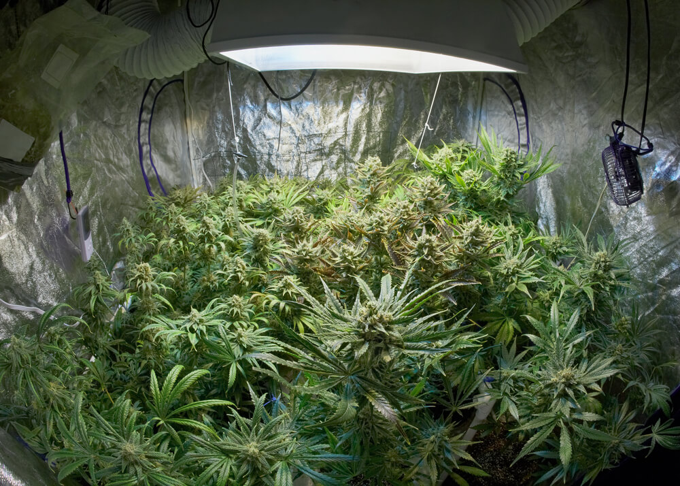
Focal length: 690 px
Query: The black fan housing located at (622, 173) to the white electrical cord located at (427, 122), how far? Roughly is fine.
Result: Approx. 0.6 m
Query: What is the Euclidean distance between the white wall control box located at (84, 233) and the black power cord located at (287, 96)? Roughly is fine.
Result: Approx. 0.7 m
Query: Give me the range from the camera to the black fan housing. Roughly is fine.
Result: Approx. 1.5 m
